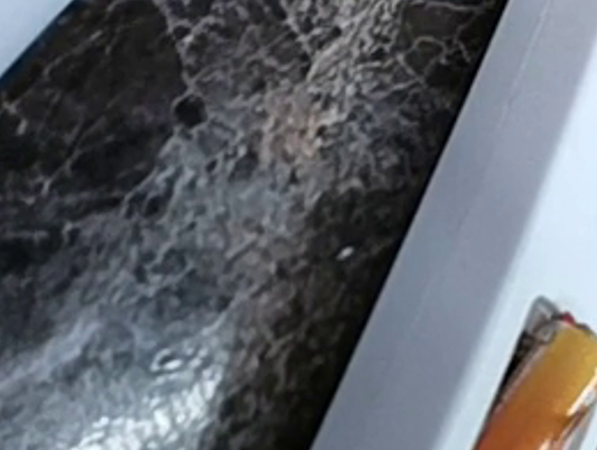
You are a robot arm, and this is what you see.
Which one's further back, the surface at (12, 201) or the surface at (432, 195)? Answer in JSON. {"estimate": "surface at (432, 195)"}
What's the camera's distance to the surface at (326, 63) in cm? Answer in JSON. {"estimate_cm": 9.5}
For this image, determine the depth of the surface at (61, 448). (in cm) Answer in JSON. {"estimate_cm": 7.6}
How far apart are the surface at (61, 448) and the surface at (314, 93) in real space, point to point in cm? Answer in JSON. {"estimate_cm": 5.0}
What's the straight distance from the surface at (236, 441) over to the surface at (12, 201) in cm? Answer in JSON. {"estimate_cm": 3.9}
